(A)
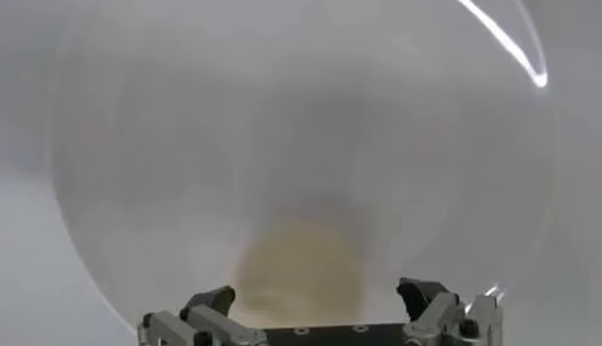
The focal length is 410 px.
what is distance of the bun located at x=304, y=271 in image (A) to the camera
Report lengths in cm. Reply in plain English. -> 26.0 centimetres.
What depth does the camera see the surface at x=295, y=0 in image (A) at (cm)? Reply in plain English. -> Around 26.7 centimetres.
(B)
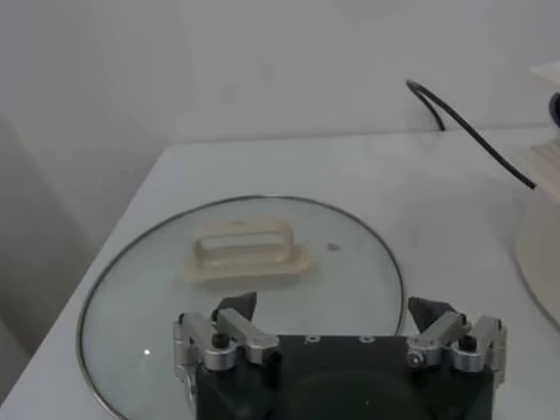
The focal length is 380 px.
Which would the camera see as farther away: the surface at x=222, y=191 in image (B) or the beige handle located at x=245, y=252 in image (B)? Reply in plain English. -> the surface at x=222, y=191 in image (B)
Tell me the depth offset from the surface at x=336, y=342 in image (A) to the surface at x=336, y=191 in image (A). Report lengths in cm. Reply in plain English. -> It's 12.0 centimetres deeper.
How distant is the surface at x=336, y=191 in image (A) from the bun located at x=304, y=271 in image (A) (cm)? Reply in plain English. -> Roughly 5.8 centimetres in a straight line.
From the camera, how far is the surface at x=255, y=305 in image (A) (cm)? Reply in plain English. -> Approximately 25.8 centimetres.
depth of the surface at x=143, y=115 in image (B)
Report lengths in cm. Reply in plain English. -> Close to 57.6 centimetres.
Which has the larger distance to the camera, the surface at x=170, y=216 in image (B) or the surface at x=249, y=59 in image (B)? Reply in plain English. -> It's the surface at x=249, y=59 in image (B).
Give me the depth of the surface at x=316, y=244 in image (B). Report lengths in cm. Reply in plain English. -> Roughly 36.8 centimetres.
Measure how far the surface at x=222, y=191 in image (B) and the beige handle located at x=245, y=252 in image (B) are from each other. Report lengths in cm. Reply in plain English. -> About 17.3 centimetres apart.
